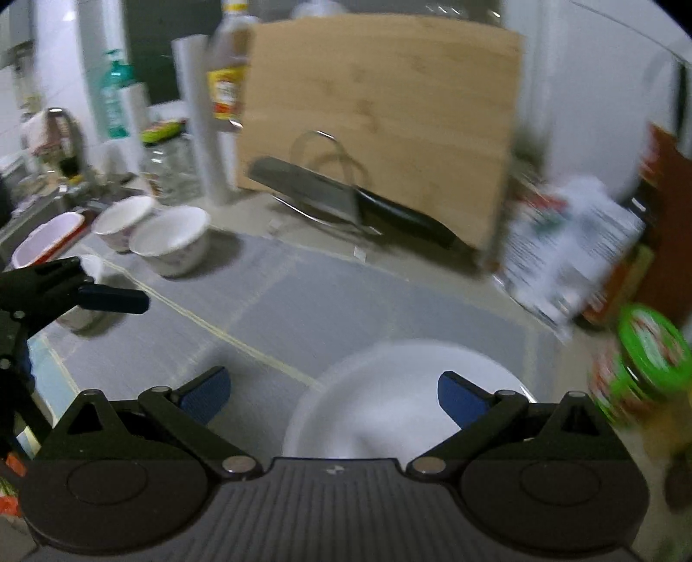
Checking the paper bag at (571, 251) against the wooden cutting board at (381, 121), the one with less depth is the paper bag.
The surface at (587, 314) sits 279mm from the camera.
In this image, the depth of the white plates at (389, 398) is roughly 253mm.
